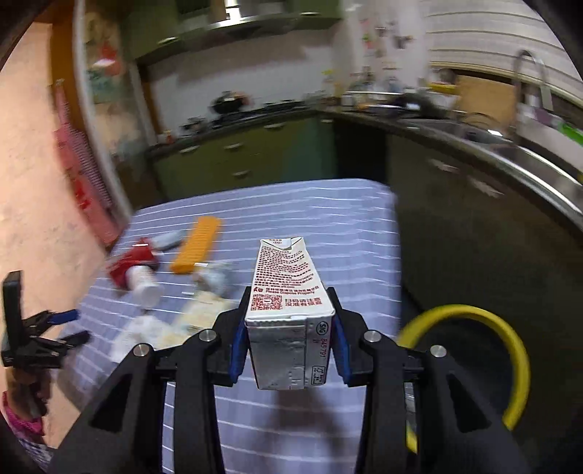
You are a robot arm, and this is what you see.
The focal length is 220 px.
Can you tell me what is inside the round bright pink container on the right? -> The round container on the right is yellow-green, not pink, and its dark interior shows no contents I can make out.
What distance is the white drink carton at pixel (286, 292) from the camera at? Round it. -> 0.10 metres
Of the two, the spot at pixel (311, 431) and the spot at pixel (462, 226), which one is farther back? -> the spot at pixel (462, 226)
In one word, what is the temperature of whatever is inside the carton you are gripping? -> Unknown
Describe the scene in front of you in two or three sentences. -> I'm in a kitchen, with my black gripper holding a small white carton with a red pattern over a blue-and-white striped surface. Several blurry items, including an orange one and a red one, lie toward the left of that surface. A round yellow-green container with a dark interior is on the right, and counters and cabinets are in the background.
